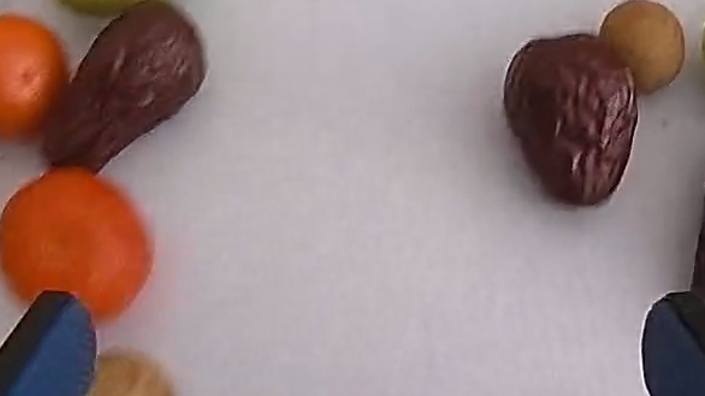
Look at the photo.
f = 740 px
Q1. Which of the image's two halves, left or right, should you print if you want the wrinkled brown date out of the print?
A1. right

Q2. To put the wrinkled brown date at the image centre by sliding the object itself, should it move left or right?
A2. right

